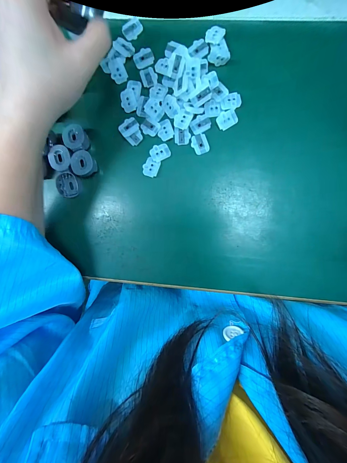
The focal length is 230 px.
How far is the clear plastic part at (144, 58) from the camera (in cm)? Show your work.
Edge pixels: (134, 62), (153, 54)
Actual size ~ 2.3 cm
Size in pixels = sqrt((153 - 134)**2 + (62 - 54)**2) = 21 px
Depth = focal length * actual size / size in pixels = 230 * 2.3 / 21 = 25.2 cm
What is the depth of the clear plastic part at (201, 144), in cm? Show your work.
Edge pixels: (195, 135), (202, 154)
Actual size ~ 2.3 cm
Size in pixels = sqrt((202 - 195)**2 + (154 - 135)**2) = 20 px
Depth = focal length * actual size / size in pixels = 230 * 2.3 / 20 = 26.4 cm
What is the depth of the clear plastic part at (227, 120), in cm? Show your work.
Edge pixels: (216, 124), (236, 114)
Actual size ~ 2.4 cm
Size in pixels = sqrt((236 - 216)**2 + (124 - 114)**2) = 22 px
Depth = focal length * actual size / size in pixels = 230 * 2.4 / 22 = 25.1 cm
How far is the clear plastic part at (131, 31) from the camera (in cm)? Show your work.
Edge pixels: (123, 35), (141, 24)
Actual size ~ 2.4 cm
Size in pixels = sqrt((141 - 123)**2 + (35 - 24)**2) = 21 px
Depth = focal length * actual size / size in pixels = 230 * 2.4 / 21 = 26.3 cm
